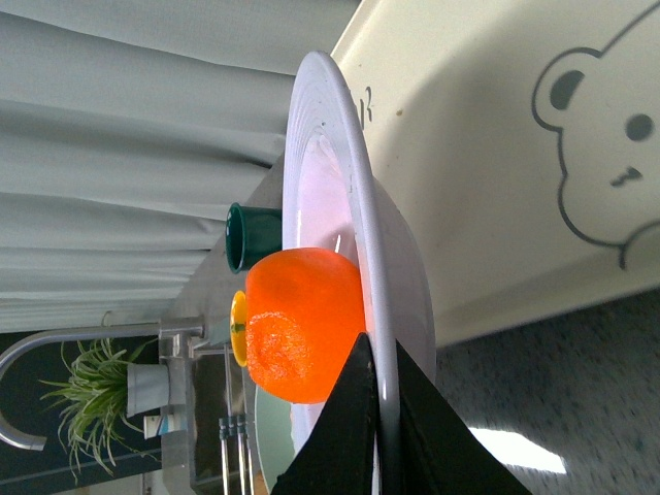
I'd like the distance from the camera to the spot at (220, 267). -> 0.794 m
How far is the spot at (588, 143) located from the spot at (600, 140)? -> 0.005 m
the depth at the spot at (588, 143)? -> 0.170 m
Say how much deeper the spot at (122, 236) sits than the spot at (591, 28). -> 0.524 m
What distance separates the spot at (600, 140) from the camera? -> 0.165 m
